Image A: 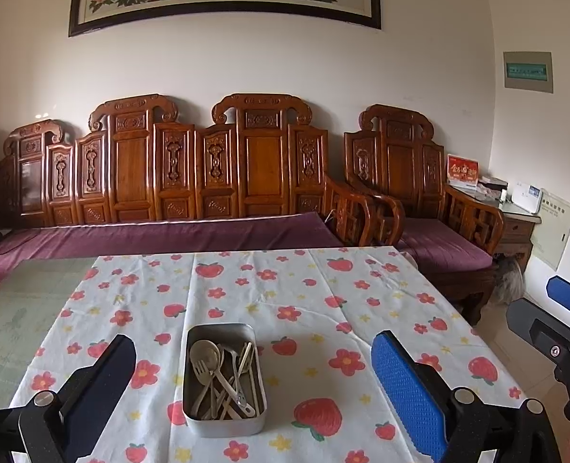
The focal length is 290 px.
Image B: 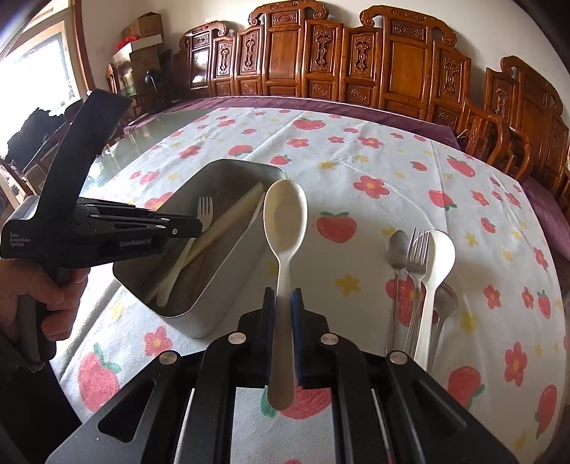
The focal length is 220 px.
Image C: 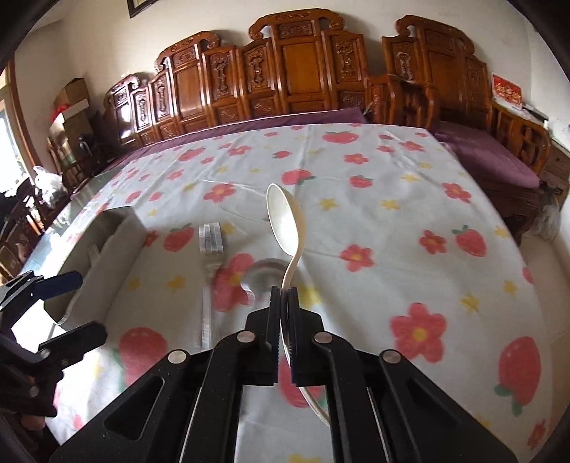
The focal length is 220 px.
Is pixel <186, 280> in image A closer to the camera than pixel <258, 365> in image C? no
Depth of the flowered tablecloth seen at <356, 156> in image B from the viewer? 0.38 meters
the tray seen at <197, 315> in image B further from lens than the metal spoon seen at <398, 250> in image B no
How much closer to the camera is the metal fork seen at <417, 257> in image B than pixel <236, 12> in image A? 1.04 meters
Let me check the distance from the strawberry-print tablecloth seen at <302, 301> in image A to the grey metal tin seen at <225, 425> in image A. 0.39 meters
